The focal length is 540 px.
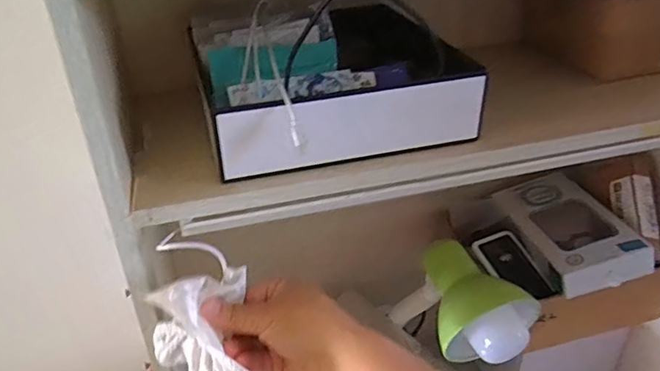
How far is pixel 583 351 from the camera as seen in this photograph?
821mm

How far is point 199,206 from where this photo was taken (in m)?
0.40

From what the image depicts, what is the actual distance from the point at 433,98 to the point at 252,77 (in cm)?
14.4

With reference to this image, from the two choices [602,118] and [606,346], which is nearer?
[602,118]

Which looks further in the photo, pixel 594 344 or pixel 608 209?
pixel 594 344

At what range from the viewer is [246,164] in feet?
1.33

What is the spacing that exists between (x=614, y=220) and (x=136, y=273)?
53.2cm

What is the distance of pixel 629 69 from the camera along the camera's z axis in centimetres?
54.9

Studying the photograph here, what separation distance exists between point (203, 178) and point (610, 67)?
0.41 m

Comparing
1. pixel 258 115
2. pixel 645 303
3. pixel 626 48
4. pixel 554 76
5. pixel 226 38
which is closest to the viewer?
pixel 258 115

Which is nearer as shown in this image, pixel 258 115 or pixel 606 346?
pixel 258 115

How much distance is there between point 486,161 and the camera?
1.502 ft

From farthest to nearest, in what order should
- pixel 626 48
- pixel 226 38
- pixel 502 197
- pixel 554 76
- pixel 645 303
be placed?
1. pixel 502 197
2. pixel 645 303
3. pixel 554 76
4. pixel 626 48
5. pixel 226 38

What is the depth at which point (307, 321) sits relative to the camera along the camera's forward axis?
1.245 ft

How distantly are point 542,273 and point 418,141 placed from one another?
316 millimetres

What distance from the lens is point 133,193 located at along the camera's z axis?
0.40 metres

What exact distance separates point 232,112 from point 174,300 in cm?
13.8

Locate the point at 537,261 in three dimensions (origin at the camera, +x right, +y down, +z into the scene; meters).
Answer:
(0.245, 0.090, 0.669)

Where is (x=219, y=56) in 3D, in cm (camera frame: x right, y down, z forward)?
(-8.9, -10.2, 42.0)

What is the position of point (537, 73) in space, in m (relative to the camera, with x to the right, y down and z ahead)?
(0.221, -0.123, 0.602)

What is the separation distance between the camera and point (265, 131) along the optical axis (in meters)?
0.40

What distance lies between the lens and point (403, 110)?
431 millimetres
